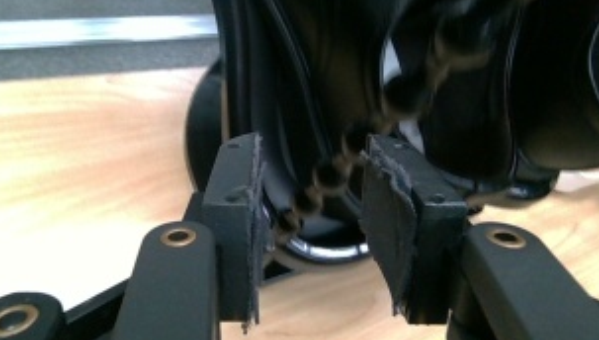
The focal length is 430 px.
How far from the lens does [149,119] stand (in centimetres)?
35.7

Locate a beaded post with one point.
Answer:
(366,129)

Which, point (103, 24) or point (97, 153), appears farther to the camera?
point (103, 24)

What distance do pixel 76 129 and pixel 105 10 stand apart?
1072 millimetres

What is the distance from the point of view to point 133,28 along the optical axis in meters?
1.228

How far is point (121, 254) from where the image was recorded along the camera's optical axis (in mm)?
299

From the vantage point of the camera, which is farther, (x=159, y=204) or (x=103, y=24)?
(x=103, y=24)

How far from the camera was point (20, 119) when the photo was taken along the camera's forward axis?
317 millimetres

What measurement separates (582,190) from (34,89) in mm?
580

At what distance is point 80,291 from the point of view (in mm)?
278

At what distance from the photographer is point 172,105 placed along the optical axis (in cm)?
37.3

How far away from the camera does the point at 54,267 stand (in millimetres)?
279

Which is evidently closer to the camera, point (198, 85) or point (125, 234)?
point (125, 234)

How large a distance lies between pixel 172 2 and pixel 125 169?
3.851ft

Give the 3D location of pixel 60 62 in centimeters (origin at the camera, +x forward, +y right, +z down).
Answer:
(108.9, -63.8, -28.8)

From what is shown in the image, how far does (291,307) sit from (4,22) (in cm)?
119.7

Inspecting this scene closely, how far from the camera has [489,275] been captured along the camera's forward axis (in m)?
0.067

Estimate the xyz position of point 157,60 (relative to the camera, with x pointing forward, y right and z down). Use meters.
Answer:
(1.210, -0.414, -0.319)
